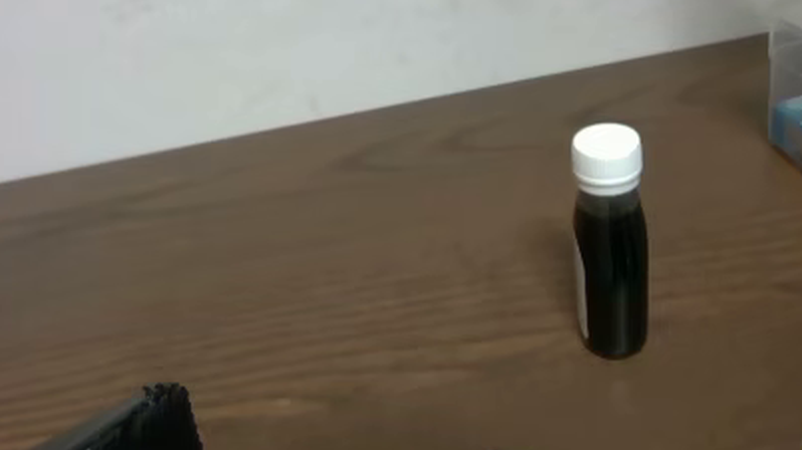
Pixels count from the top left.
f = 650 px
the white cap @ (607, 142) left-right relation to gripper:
right
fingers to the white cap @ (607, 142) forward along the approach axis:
187 millimetres
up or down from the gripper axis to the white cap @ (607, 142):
down
